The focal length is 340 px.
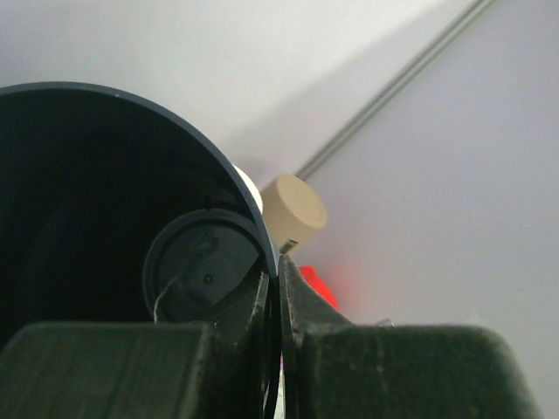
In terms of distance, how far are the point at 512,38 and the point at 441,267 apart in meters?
0.537

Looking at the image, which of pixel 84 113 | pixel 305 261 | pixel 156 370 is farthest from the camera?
pixel 305 261

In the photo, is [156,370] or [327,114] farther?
[327,114]

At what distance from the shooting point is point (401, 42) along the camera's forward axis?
0.791 metres

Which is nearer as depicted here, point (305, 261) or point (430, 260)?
point (430, 260)

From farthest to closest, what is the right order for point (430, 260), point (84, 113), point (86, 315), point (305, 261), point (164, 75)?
point (305, 261), point (430, 260), point (164, 75), point (86, 315), point (84, 113)

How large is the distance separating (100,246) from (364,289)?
0.834 m

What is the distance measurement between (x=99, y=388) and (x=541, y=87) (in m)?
0.922

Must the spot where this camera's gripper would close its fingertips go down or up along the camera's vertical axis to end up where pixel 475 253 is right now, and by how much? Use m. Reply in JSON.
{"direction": "down", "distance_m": 0.071}

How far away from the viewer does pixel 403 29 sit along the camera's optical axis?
760 millimetres

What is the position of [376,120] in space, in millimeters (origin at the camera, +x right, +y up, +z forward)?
(261, 259, 934)

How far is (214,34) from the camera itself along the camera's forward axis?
22.14 inches

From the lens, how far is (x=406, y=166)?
880 mm

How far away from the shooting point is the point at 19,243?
0.174 m

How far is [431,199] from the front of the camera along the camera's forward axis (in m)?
0.839

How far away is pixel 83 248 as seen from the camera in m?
0.200

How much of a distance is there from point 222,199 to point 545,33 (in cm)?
85.7

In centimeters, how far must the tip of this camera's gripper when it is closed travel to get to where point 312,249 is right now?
91.3

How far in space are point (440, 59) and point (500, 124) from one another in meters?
0.221

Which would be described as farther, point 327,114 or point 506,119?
point 327,114

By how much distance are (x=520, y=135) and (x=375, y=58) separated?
362mm

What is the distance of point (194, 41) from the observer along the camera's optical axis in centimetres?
55.7

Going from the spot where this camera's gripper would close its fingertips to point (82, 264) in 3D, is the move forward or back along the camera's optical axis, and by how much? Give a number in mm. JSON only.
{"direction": "forward", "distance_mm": 51}

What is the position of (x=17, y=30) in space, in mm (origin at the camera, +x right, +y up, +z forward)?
(-339, 237, 433)

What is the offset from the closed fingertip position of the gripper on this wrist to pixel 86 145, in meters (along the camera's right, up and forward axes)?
(-0.088, 0.051, 0.010)

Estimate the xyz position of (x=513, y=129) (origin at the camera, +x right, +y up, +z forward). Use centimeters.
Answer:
(50.7, 18.6, 73.4)

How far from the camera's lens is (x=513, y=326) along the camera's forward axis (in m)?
0.726
